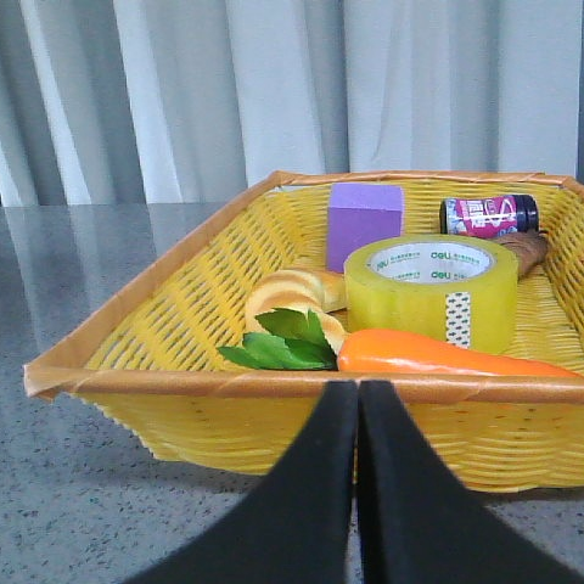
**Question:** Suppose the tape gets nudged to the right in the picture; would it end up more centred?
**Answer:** no

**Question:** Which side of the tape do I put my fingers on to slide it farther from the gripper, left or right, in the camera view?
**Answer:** left

